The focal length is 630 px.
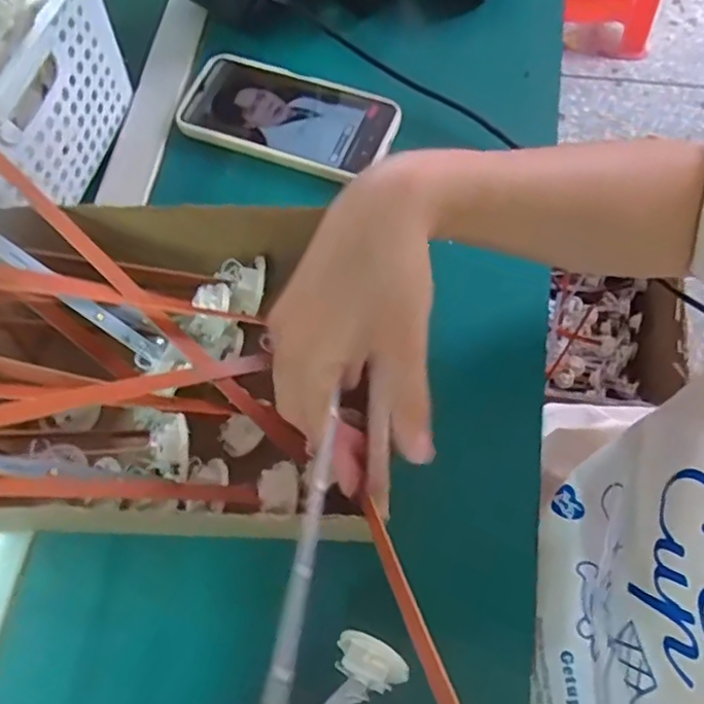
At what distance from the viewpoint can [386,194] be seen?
25.3cm

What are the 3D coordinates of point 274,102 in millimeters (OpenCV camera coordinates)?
(-60, -193, 487)

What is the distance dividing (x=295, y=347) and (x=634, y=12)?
1.454 meters

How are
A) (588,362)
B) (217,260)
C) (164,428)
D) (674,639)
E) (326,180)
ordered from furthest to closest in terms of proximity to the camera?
1. (588,362)
2. (326,180)
3. (217,260)
4. (164,428)
5. (674,639)

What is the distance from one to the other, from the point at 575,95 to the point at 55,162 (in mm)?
1300

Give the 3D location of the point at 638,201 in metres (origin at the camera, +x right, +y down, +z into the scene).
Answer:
(0.136, -0.072, 0.299)

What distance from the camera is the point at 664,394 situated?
955 mm

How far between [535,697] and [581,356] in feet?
2.658

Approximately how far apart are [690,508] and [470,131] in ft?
1.064

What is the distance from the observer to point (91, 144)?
1.555 feet

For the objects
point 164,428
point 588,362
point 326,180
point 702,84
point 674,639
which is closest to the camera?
point 674,639

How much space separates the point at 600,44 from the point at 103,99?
135.4cm

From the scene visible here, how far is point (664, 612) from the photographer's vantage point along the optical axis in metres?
0.252

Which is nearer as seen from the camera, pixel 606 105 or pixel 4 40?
pixel 4 40

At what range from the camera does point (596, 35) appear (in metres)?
1.436

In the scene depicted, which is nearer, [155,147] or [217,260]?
[217,260]

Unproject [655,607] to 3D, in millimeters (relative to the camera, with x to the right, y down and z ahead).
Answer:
(124, 105, 257)

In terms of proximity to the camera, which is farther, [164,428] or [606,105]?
[606,105]

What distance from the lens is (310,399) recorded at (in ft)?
0.877

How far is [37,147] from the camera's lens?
419mm

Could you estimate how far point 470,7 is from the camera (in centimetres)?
53.3

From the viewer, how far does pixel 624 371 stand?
43.02 inches

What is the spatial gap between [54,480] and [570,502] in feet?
0.967
